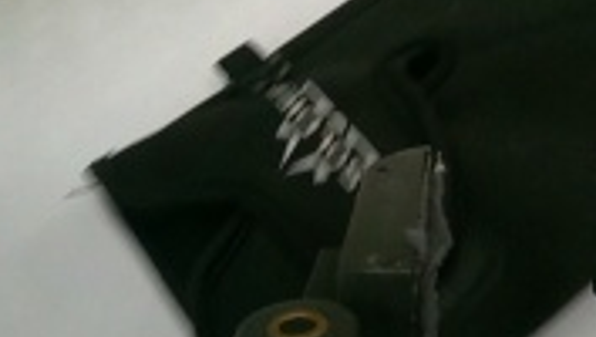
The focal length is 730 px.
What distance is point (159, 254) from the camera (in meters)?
0.162

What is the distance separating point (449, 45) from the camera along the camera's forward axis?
0.160 meters

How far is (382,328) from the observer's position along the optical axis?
74 mm

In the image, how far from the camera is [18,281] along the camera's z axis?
17.4cm

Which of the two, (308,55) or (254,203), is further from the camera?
(308,55)

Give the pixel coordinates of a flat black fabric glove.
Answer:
(537, 52)

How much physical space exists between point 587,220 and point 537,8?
5.7 cm

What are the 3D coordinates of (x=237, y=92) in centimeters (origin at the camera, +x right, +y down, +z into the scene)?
(-1.3, -1.7, 17.0)

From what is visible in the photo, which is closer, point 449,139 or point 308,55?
point 449,139

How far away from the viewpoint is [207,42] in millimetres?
197

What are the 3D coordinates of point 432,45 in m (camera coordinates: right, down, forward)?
(0.030, -0.027, 0.160)

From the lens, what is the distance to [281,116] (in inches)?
6.19

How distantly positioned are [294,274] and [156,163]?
0.044 meters

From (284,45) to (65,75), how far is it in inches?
2.21

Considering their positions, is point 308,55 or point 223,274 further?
point 308,55

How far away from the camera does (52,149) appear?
0.623ft

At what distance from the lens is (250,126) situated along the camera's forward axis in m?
0.159

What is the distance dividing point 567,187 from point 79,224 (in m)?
0.109
